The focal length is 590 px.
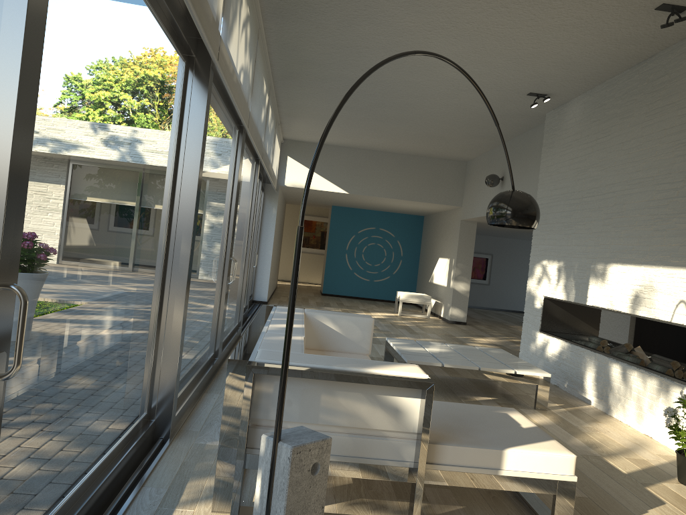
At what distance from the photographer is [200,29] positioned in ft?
8.91

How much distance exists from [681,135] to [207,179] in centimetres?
351

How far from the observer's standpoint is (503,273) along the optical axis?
15.8 m

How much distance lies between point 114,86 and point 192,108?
1.13 metres

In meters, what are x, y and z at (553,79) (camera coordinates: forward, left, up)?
(5.88, -2.08, 1.69)

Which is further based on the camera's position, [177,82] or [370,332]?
[370,332]

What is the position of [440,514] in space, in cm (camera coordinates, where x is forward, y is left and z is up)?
(269, -44, -120)

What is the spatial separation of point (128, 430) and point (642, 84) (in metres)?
4.80

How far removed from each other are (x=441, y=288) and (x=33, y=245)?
10.8 metres

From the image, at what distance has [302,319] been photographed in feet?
13.0

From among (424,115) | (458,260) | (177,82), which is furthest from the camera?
(458,260)

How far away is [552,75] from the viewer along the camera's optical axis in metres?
5.76

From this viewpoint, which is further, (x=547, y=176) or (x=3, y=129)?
(x=547, y=176)

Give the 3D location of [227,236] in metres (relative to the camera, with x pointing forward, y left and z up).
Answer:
(5.06, 0.98, 0.11)

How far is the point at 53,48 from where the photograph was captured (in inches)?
64.0

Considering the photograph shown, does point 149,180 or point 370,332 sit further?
point 370,332

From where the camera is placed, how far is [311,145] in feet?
35.9

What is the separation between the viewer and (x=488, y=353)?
5.77 metres

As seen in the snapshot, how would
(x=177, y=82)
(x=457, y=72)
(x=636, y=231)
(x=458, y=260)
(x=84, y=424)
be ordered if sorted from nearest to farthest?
(x=84, y=424), (x=177, y=82), (x=636, y=231), (x=457, y=72), (x=458, y=260)

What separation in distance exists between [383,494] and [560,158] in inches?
192

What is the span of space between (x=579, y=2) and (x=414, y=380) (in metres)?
3.16

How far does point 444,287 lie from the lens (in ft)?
38.8

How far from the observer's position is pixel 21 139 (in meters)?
1.41
